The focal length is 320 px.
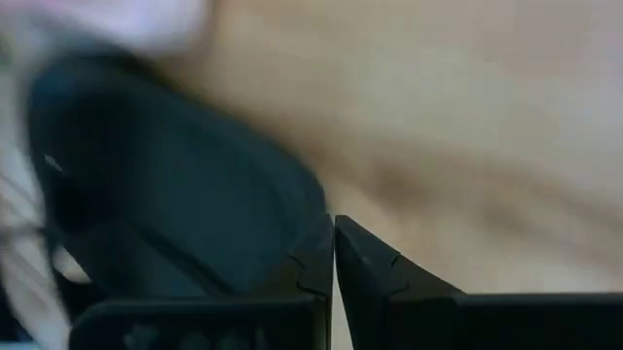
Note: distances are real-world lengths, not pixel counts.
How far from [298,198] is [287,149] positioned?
26mm

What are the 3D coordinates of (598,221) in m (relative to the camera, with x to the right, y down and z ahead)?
(0.094, 0.015, 0.103)

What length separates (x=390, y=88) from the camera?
12.7 centimetres

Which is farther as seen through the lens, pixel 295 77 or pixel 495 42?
pixel 295 77

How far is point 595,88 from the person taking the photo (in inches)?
3.73

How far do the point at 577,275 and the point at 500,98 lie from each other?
67mm

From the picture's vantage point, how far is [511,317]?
3.6 cm

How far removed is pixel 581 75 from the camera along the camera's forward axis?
0.096m

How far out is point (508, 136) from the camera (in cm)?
11.0

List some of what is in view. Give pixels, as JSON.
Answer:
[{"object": "black slides", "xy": [165, 194]}]

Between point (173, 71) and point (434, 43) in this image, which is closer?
point (434, 43)

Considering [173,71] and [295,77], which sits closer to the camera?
[295,77]

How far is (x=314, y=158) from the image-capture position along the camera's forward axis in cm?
15.4

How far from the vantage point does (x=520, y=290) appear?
12.0cm

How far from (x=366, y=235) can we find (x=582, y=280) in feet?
0.276

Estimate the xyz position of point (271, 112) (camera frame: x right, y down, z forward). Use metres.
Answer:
(-0.020, -0.031, 0.160)

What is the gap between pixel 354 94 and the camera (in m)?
0.135

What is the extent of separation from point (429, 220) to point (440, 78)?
0.186 ft
